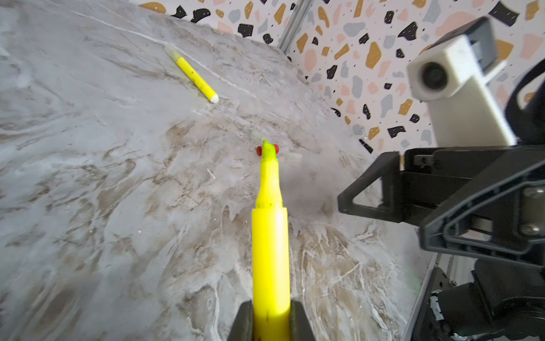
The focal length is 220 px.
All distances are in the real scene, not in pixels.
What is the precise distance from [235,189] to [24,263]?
197mm

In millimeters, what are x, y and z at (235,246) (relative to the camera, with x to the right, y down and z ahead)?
(-42, 82, 248)

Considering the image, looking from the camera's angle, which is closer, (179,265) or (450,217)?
(450,217)

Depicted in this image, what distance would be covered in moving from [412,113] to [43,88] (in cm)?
72.3

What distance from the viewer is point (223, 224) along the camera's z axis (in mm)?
258

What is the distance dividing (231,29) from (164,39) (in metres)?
0.288

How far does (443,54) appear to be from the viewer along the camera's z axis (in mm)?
155

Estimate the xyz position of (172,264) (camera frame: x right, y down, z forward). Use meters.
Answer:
(-0.095, 0.083, 0.206)

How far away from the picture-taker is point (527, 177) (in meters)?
0.123

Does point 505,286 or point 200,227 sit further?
point 505,286

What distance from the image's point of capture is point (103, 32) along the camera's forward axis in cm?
36.6

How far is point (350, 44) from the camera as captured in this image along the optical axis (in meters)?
0.691

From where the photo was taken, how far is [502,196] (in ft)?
0.431

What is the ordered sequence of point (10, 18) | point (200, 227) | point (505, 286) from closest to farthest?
point (200, 227)
point (505, 286)
point (10, 18)

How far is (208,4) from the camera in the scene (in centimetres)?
59.6

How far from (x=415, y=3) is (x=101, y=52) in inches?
26.73

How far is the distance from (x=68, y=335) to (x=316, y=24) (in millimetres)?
859

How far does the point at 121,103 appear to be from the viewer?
29.5 cm

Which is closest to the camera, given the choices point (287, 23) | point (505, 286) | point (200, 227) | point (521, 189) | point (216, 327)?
point (521, 189)

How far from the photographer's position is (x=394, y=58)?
0.621 m

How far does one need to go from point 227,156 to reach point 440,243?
0.269 m

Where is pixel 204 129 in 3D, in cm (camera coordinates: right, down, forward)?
(-10.2, -5.5, 34.3)

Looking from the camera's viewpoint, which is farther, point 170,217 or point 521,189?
point 170,217
